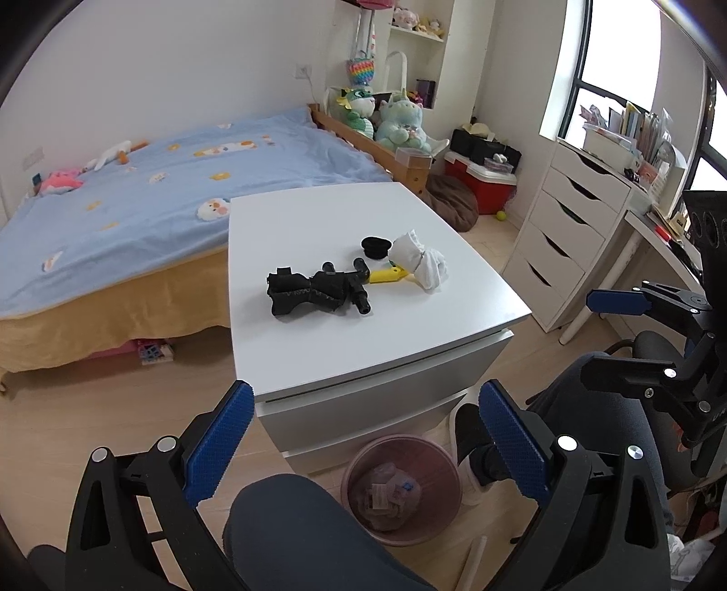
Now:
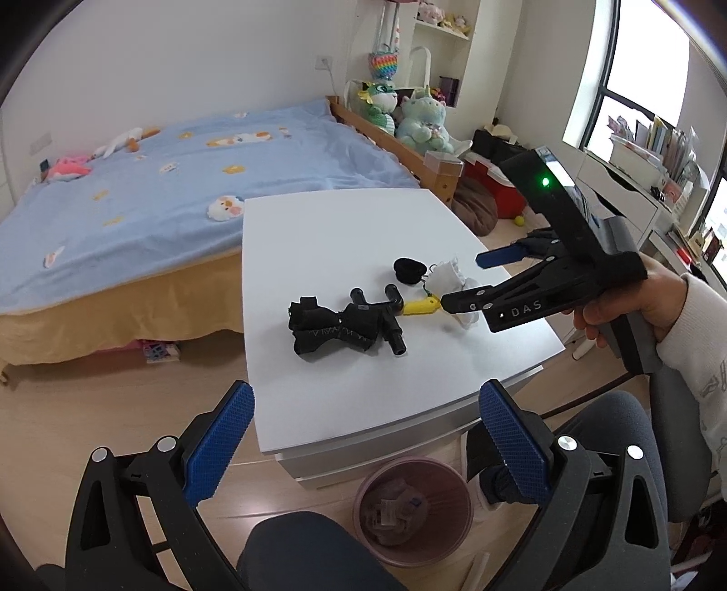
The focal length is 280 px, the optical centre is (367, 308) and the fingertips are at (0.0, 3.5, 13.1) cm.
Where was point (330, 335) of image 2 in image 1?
[301, 296]
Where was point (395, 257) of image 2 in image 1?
[363, 237]
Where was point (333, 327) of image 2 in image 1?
[304, 289]
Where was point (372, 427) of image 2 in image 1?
[343, 376]
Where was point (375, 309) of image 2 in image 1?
[341, 274]
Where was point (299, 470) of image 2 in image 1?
[283, 439]
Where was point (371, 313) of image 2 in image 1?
[337, 277]
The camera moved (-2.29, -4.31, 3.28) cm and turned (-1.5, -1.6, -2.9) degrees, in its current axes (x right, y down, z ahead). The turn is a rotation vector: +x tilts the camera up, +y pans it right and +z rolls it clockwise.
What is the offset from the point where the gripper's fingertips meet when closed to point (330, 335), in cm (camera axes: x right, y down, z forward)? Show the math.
In image 1: (301, 296)
Lens distortion: small
Without the rotation = (301, 296) rotated by (1.5, 1.6, 2.9) degrees = (310, 286)
Disparity in y = 286 − 335 = -49 px
Pixels from centre = 286 − 308 = -22 px
Depth = (focal length × move down − pixels from centre × move ahead) ÷ disparity = (280 × (-4.31) − (-22) × 3.28) ÷ (-49) = (-1206.8 − (-72.16)) ÷ (-49) = -1134.64 ÷ (-49) = 23.2 cm
Right of the camera = (x − centre x) × depth ÷ focal length = (330 − 367) × 23.2 ÷ 280 = -3.1 cm
Down from the camera = (y − centre y) × depth ÷ focal length = (335 − 308) × 23.2 ÷ 280 = 2.2 cm
Offset = (right, down, depth) − fingertips = (-3.1, 2.2, 23.2) − (0.0, 3.5, 13.1) = (-3.1, -1.3, 10.1) cm
Would closing now pinch that exact spot? no
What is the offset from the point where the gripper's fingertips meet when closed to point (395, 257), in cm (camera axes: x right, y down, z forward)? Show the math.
In image 1: (363, 237)
Lens distortion: small
Without the rotation = (363, 237) rotated by (1.5, 1.6, 2.9) degrees = (375, 229)
Disparity in y = 229 − 257 = -28 px
Pixels from centre = 229 − 308 = -79 px
Depth = (focal length × move down − pixels from centre × move ahead) ÷ disparity = (280 × (-4.31) − (-79) × 3.28) ÷ (-28) = (-1206.8 − (-259.12)) ÷ (-28) = -947.68 ÷ (-28) = 33.8 cm
Right of the camera = (x − centre x) × depth ÷ focal length = (395 − 367) × 33.8 ÷ 280 = 3.4 cm
Down from the camera = (y − centre y) × depth ÷ focal length = (257 − 308) × 33.8 ÷ 280 = -6.2 cm
Offset = (right, down, depth) − fingertips = (3.4, -6.2, 33.8) − (0.0, 3.5, 13.1) = (3.4, -9.7, 20.7) cm
Would closing now pinch that exact spot? no
